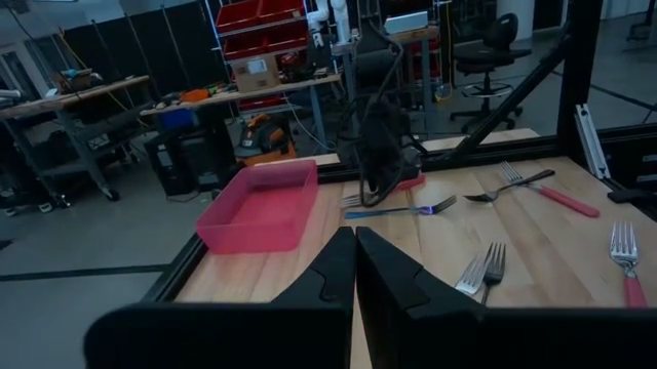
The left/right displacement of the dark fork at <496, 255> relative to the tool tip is 8.7 inches to the right.
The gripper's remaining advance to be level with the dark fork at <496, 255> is 12.2 inches.
